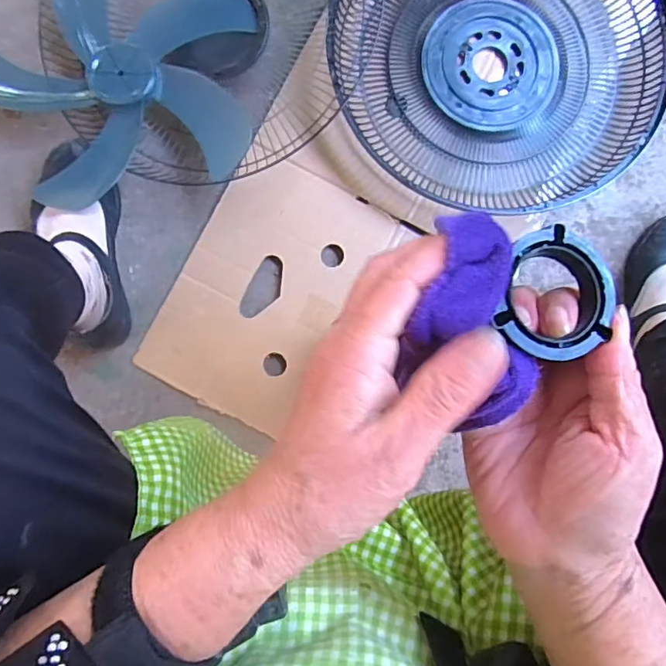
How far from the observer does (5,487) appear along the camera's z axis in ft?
0.803

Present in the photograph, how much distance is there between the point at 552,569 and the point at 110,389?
555mm

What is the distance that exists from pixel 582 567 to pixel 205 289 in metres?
0.496

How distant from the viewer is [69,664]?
0.685 feet

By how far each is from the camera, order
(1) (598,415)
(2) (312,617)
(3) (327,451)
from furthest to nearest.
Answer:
1. (2) (312,617)
2. (1) (598,415)
3. (3) (327,451)

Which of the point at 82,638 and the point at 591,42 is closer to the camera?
the point at 82,638

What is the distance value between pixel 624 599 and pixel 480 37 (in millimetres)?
648

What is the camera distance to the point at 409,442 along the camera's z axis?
0.190 m

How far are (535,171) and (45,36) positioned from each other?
61.8cm

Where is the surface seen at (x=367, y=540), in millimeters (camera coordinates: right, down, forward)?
(27, 158, 408)

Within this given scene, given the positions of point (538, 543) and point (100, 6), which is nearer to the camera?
point (538, 543)

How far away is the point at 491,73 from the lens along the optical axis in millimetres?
645

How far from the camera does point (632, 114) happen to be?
24.86 inches

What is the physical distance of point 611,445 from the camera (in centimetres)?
20.7

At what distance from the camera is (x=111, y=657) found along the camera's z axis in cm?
20.3

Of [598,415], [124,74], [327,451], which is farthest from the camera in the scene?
[124,74]

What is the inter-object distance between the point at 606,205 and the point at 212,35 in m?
0.534

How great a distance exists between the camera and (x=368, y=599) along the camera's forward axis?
329 millimetres

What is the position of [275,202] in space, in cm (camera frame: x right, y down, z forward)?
(-7.0, -16.1, 64.0)

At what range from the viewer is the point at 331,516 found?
0.636 feet

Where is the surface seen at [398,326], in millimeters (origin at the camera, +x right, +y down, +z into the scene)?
(25, -3, 203)

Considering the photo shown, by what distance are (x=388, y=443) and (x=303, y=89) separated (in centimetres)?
55.2

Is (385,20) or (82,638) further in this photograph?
(385,20)
